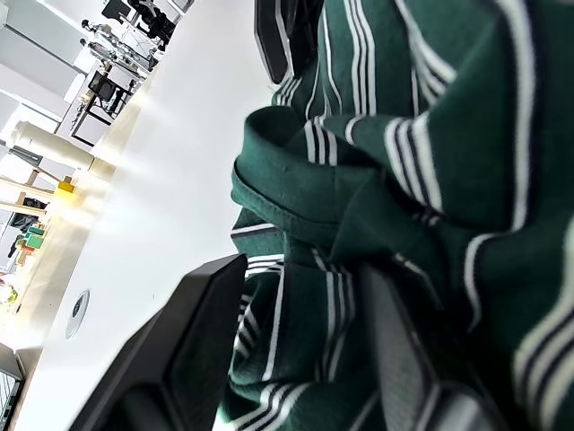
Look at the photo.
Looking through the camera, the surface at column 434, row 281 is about 7.0 centimetres away.
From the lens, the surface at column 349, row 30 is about 10.3 centimetres away.
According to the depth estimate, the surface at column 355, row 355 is 8.2 centimetres from the camera.
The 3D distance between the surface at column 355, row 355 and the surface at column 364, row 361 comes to 0.3 centimetres.
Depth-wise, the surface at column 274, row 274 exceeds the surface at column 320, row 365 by 2.2 centimetres.
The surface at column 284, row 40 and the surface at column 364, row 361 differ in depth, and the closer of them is the surface at column 364, row 361.
